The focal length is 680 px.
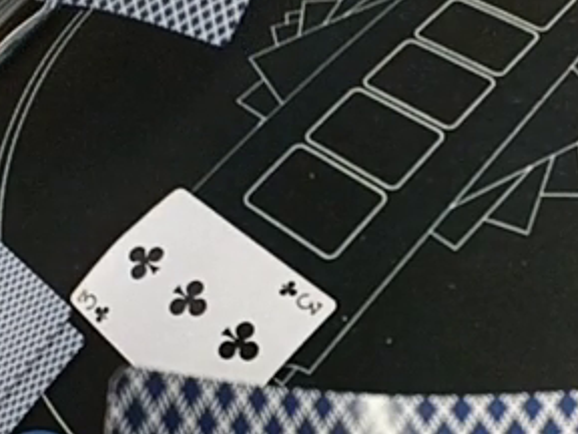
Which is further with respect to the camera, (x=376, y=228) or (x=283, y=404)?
(x=376, y=228)

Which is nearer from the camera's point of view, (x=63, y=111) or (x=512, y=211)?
(x=512, y=211)

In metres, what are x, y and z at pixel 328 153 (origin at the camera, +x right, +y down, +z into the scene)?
(0.015, -0.024, 0.260)

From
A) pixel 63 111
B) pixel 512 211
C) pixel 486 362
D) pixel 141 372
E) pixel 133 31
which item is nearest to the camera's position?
pixel 141 372

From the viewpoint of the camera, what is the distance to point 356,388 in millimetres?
208

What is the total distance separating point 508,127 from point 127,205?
153mm

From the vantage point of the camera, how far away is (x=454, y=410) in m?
0.069

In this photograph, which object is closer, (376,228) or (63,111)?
(376,228)

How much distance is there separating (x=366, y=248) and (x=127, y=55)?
0.164 meters

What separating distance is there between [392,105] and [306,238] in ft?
0.222

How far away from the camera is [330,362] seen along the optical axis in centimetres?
21.5

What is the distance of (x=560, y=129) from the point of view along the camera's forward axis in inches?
9.62

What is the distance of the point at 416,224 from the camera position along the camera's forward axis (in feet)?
0.772

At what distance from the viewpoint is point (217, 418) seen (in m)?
0.066

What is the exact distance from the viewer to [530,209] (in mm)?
228

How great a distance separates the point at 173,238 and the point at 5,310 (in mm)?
77

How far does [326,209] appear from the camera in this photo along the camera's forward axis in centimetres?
24.6

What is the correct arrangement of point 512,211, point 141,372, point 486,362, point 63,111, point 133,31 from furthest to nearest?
point 133,31 → point 63,111 → point 512,211 → point 486,362 → point 141,372

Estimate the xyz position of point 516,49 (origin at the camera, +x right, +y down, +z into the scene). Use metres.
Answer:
(0.095, -0.073, 0.272)

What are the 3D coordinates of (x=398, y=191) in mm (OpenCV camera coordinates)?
(40, -9, 244)

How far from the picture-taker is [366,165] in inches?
9.98

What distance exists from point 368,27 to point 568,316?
15.9 centimetres
